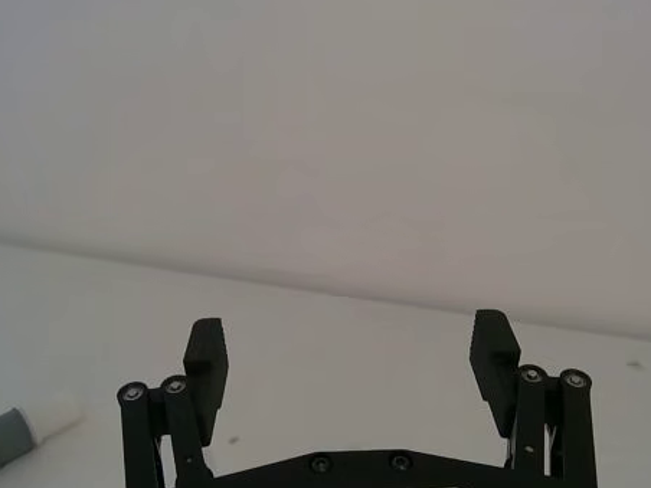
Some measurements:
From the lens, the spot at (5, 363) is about 470 mm away.
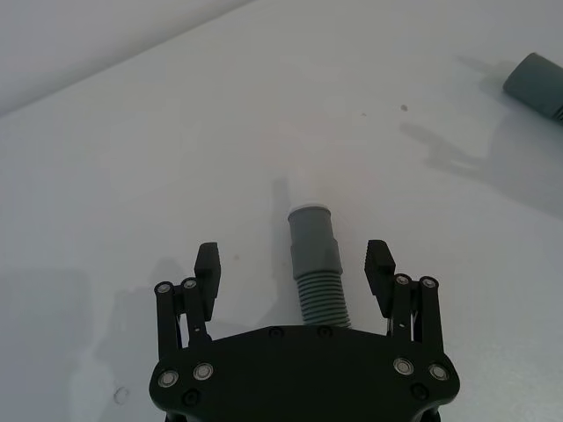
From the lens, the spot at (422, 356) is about 107 mm away.
